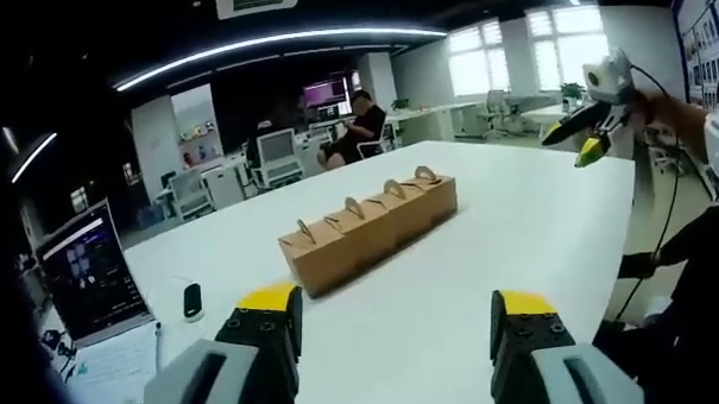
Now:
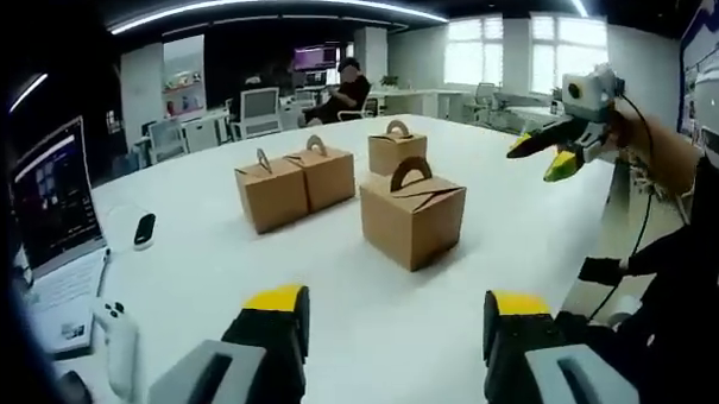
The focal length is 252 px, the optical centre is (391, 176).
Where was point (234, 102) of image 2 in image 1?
[251, 146]
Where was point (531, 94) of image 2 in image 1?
[541, 93]
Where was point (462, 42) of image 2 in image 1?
[465, 52]
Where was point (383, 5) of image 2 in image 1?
[380, 29]
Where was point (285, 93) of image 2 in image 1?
[300, 130]
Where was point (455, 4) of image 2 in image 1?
[450, 16]
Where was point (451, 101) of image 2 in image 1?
[464, 113]
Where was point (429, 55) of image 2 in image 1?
[435, 71]
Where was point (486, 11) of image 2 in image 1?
[482, 17]
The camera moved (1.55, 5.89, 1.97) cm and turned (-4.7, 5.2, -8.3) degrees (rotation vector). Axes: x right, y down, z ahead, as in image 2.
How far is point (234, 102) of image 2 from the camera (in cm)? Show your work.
Same point in image 1: (251, 146)
Lens distortion: too large to triangulate
Depth by eye ≈ 223.4 cm
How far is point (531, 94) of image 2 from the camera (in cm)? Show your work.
Same point in image 1: (541, 93)
Lens distortion: too large to triangulate
Depth by eye ≈ 407.7 cm
